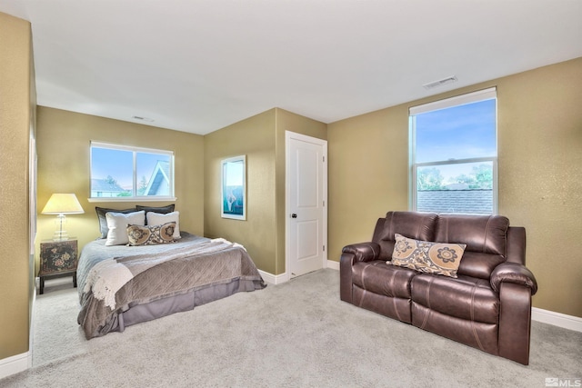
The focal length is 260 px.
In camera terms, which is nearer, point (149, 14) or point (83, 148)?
point (149, 14)

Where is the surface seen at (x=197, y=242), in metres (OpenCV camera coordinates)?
(-1.32, 0.68, 3.61)

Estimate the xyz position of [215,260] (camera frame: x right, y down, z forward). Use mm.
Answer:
(-885, 783, 3020)

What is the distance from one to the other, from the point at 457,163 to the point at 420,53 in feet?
4.84

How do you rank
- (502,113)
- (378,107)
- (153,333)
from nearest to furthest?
(153,333) < (502,113) < (378,107)

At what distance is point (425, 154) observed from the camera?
3369mm

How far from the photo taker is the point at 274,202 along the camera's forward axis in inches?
143

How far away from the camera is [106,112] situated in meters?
3.80

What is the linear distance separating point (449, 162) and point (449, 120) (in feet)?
1.71

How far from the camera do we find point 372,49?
7.25 ft

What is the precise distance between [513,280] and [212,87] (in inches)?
132

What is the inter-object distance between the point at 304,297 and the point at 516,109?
3.09m

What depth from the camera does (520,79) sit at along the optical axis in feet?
8.67

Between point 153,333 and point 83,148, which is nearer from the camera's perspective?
point 153,333

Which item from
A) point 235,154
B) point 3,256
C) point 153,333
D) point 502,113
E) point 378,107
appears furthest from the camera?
point 235,154

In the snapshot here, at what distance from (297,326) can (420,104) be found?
3.04 meters

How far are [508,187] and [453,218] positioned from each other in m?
0.63

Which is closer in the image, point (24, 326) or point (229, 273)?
point (24, 326)

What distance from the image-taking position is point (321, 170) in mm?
4316

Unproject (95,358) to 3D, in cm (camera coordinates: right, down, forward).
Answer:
(-148, 124, 193)

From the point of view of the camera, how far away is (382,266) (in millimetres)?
2652

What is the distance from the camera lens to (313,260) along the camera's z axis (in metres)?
4.16

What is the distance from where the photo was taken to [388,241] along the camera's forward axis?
3.13 m
